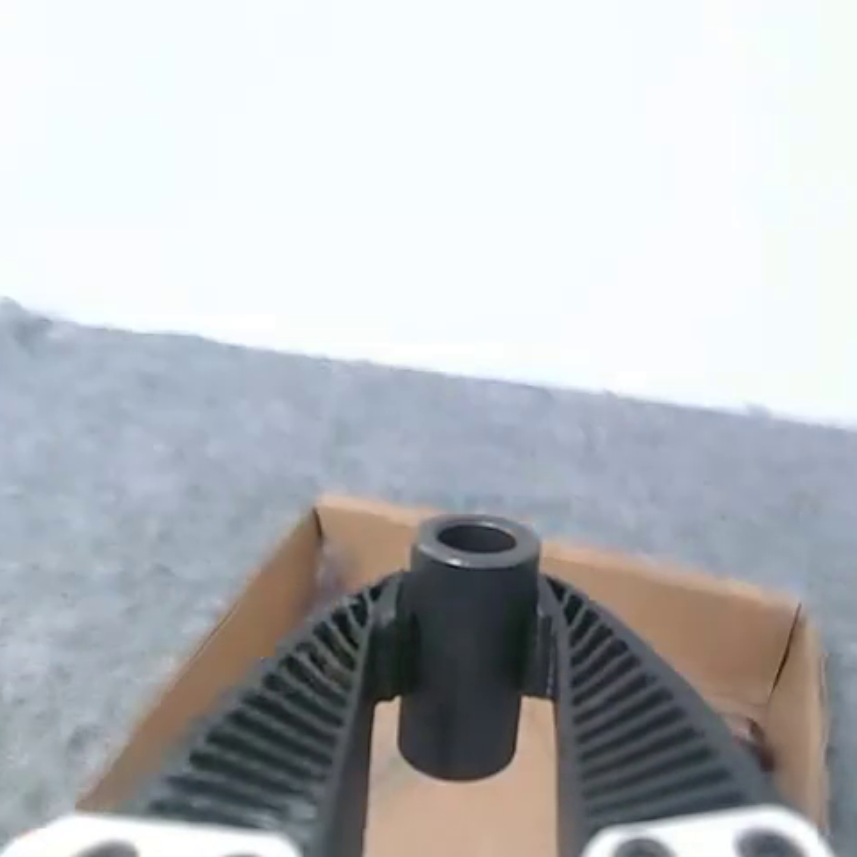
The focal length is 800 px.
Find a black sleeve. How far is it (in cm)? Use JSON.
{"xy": [465, 698], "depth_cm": 11.5}
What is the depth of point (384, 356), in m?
0.401
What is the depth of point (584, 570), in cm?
23.7
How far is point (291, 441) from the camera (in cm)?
35.4
